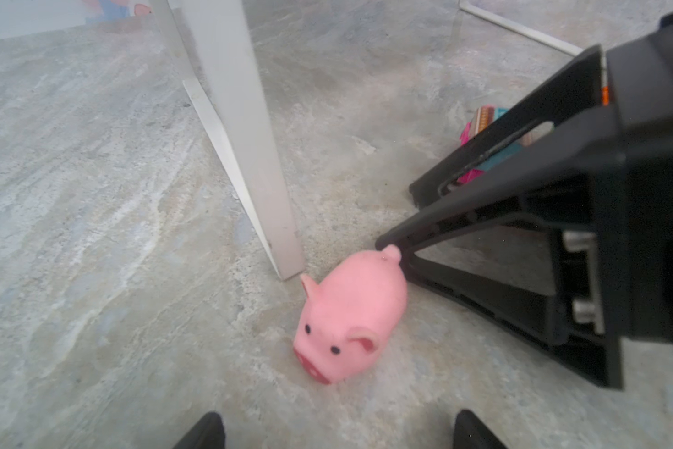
### wrist cam: the pink pig above or below the jaws' center line, how far
I need it in millimetres. No need to be exact.
25 mm up

### how far in front of the tool tip is the pink pig, along the approach
I need it in millimetres. No need to be exact.
19 mm

